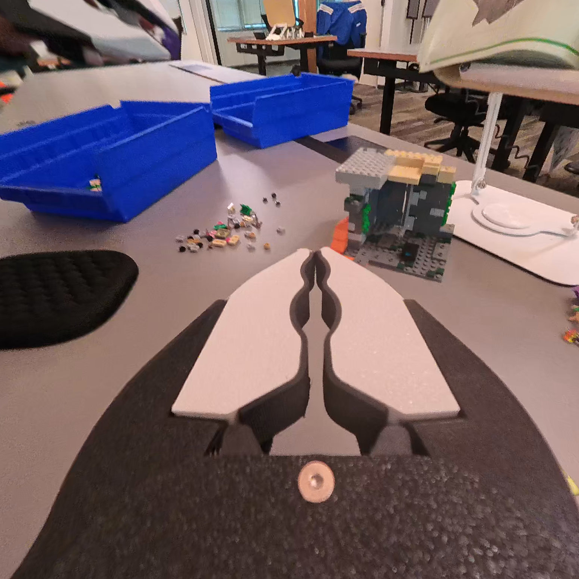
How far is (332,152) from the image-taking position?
615 millimetres

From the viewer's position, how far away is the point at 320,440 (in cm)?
20.9

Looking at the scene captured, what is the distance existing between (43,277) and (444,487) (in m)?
0.41

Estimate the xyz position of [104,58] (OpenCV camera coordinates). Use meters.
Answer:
(-0.157, -0.200, 0.261)

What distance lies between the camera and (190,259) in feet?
1.23

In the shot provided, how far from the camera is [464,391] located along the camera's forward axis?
0.218 ft

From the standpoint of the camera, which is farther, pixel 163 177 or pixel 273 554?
pixel 163 177

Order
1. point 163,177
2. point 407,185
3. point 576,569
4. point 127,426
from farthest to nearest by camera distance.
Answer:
point 163,177 > point 407,185 > point 127,426 > point 576,569

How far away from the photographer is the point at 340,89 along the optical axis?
2.178 feet

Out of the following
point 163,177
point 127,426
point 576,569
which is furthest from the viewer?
point 163,177

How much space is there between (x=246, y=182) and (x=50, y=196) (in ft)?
0.91

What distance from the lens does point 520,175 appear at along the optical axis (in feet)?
6.42

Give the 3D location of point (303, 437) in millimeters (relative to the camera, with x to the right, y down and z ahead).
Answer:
(11, 99, 211)

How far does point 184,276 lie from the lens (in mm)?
352

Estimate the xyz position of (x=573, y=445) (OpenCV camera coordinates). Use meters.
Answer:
(0.186, 0.100, 0.185)

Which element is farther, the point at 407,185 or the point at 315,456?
the point at 407,185

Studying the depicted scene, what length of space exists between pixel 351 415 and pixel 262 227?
36.7 cm

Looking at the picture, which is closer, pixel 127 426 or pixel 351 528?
pixel 351 528

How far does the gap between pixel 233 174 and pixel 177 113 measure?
7.08 inches

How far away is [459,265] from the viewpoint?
0.32m

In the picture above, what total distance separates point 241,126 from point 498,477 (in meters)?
0.73

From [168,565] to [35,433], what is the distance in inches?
10.11

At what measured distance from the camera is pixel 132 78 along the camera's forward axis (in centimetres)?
120.8
